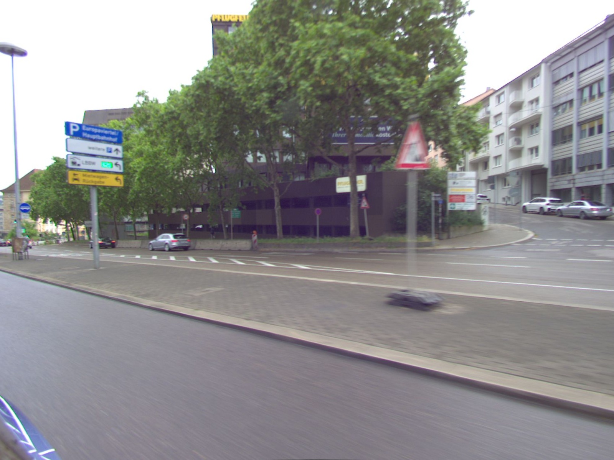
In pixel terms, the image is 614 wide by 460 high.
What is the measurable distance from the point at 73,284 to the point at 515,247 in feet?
64.3

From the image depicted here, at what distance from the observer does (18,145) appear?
22.5 meters

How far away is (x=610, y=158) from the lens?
33766mm

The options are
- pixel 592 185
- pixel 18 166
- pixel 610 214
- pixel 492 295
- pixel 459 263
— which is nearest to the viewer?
pixel 492 295

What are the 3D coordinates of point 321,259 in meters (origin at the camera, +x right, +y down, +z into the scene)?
(0.74, 1.41, 18.55)

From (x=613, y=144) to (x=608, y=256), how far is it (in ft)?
82.2

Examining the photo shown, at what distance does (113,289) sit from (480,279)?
940 cm

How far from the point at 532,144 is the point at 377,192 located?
87.9 ft

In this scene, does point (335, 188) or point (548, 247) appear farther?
point (335, 188)

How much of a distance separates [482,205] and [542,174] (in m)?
27.0

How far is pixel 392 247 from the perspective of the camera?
22372 millimetres

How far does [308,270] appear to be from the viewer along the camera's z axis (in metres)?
13.1

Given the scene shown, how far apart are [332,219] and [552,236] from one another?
16.8 metres

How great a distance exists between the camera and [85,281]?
11.5 metres

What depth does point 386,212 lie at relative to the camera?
29937 mm

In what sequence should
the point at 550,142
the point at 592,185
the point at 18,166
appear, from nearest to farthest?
the point at 18,166
the point at 592,185
the point at 550,142

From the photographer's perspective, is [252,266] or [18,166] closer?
[252,266]

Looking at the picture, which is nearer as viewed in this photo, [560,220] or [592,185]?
[560,220]

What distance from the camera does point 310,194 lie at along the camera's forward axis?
35.8 metres

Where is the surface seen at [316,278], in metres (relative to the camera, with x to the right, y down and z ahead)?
(0.29, 1.32, 10.70)

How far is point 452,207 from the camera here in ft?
87.6

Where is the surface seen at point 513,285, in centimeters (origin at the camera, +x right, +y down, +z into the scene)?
(472, 124, 859)

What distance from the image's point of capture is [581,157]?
3690 cm
